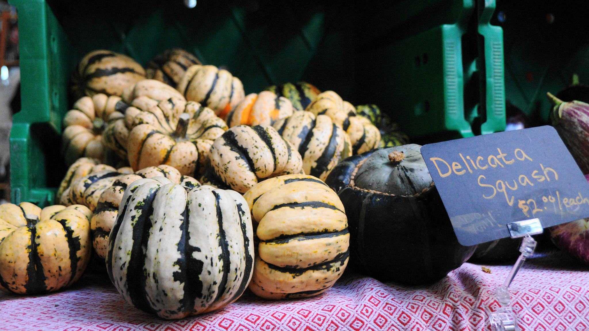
distance from camera to the dark green acorn squash @ (x=396, y=217) (meters) ... 0.425
distance from camera to the striped squash @ (x=180, y=248) (meters) ... 0.342
distance from camera to the surface at (x=574, y=199) (meters) ... 0.412
distance from camera to the surface at (x=176, y=265) (meters) ... 0.338
distance from camera to the surface at (x=177, y=270) (meters) ... 0.338
distance from camera to the surface at (x=504, y=140) (meters) ... 0.430
the dark green acorn squash @ (x=396, y=217)–the striped squash @ (x=180, y=248) distance (meters) ... 0.197
